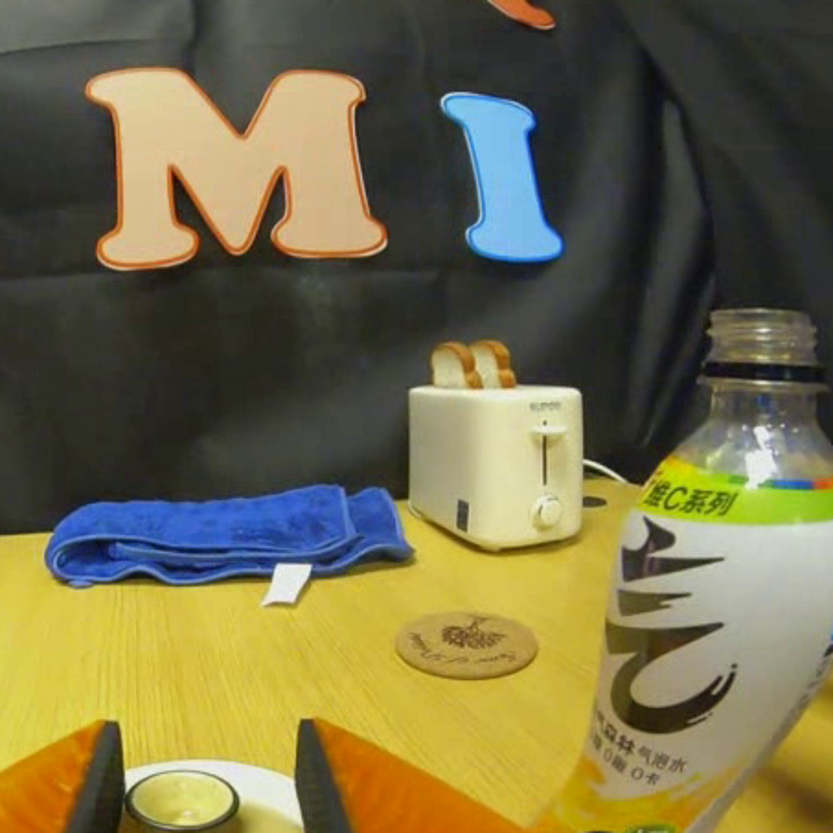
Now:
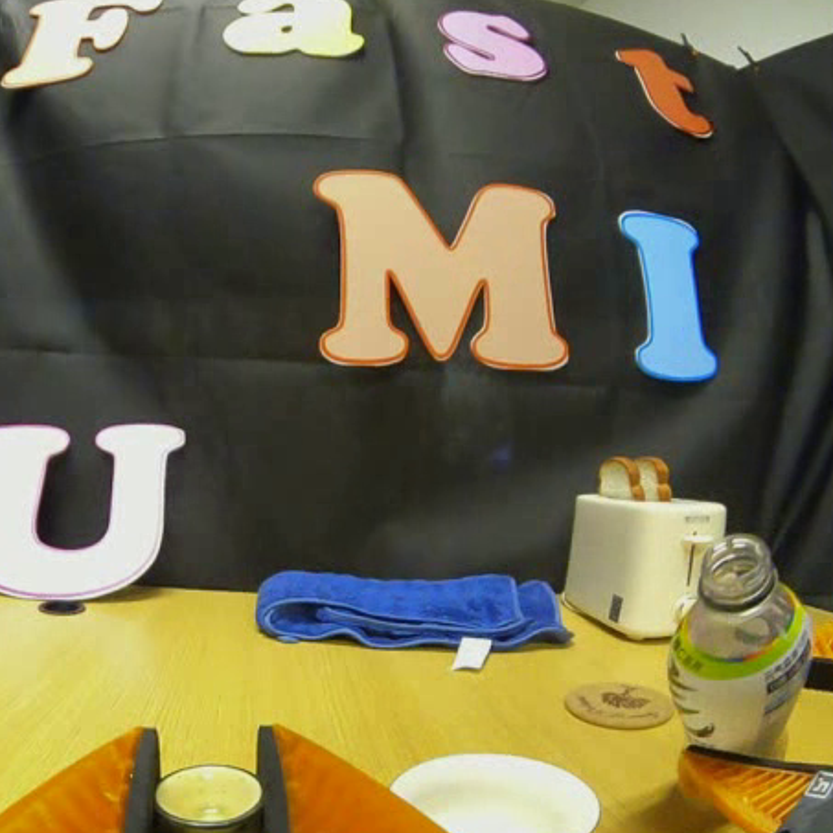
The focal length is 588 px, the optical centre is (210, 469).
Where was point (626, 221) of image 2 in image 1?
[449, 103]
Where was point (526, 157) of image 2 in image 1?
[334, 45]
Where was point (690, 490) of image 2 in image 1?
[538, 374]
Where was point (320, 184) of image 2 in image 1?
[94, 87]
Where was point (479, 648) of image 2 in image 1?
[295, 575]
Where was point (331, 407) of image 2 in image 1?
[123, 318]
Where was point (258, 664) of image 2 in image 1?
[45, 617]
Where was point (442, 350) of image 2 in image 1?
[238, 243]
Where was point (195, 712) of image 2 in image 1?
out of view
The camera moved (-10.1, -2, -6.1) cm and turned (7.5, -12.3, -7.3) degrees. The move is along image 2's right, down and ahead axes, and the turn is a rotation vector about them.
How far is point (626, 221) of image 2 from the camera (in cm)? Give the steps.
In image 1: (449, 103)
Lens distortion: too large to triangulate
Depth ≈ 68.3 cm
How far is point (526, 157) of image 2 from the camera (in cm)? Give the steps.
In image 1: (334, 45)
Lens distortion: too large to triangulate
Depth ≈ 70.2 cm
